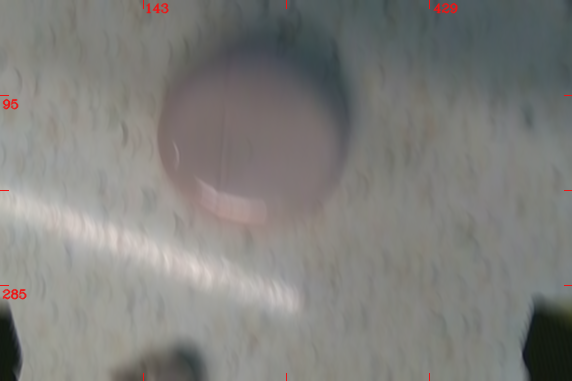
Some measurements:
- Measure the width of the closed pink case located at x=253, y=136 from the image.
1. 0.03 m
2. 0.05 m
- 2.
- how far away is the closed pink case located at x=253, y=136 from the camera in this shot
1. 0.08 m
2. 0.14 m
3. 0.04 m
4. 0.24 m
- 2.
